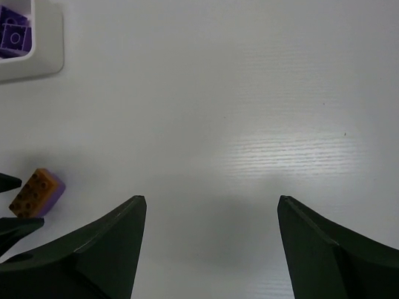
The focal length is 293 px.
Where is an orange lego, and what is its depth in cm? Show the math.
Position in the image: (37, 192)
Edges: (24, 187), (51, 207)
Apparent size = sqrt((51 - 24)^2 + (207 - 187)^2) = 34 px
True size ≈ 3.9 cm
Depth = focal length * true size / apparent size = 293 * 3.9 / 34 = 33.6 cm
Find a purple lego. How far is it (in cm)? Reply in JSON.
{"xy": [9, 32], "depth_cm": 35.3}
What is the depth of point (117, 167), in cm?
35.5
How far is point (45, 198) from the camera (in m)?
0.345
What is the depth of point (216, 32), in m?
0.340
